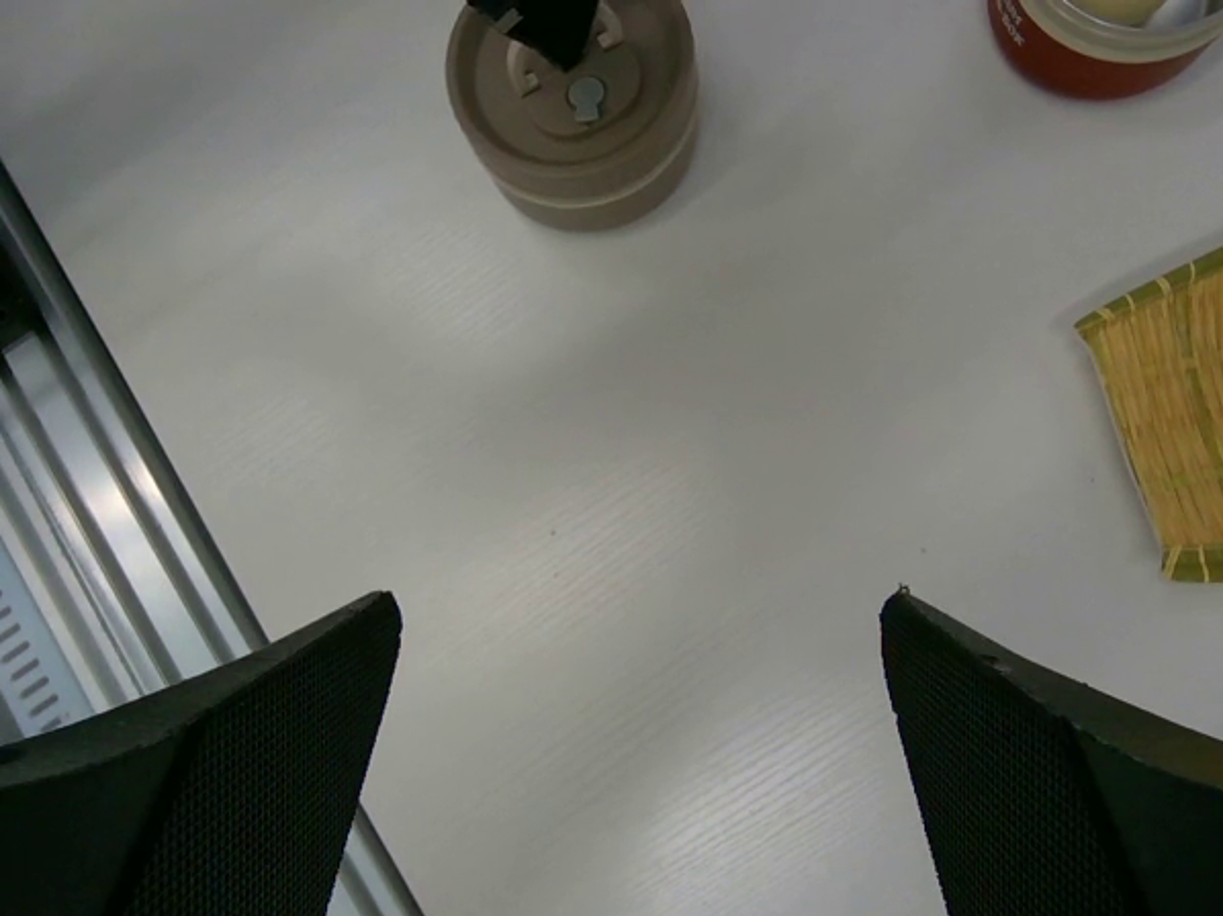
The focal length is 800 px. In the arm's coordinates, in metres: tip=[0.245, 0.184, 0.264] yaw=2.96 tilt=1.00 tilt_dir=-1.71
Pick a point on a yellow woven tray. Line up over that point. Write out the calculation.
Yellow woven tray: at (1201, 352)
Going straight down, the gripper lands at: (673, 602)
Offset right in the picture ≈ 0.248 m
Offset up in the picture ≈ 0.115 m
Picture right, in the arm's axes = (cos(yaw), sin(yaw)) = (cos(2.96), sin(2.96)) = (-0.984, 0.181)
Picture up, in the arm's axes = (-sin(yaw), cos(yaw)) = (-0.181, -0.984)
Move = offset right · picture right + offset up · picture up = 0.248 · (-0.984, 0.181) + 0.115 · (-0.181, -0.984) = (-0.265, -0.068) m
Target = tip + move = (0.245, 0.184) + (-0.265, -0.068) = (-0.020, 0.116) m
Length of the move = √((-0.265)² + (-0.068)²) = 0.274 m
Lined up before moving (within 0.02 m)? 0.274 ≥ 0.02, so no
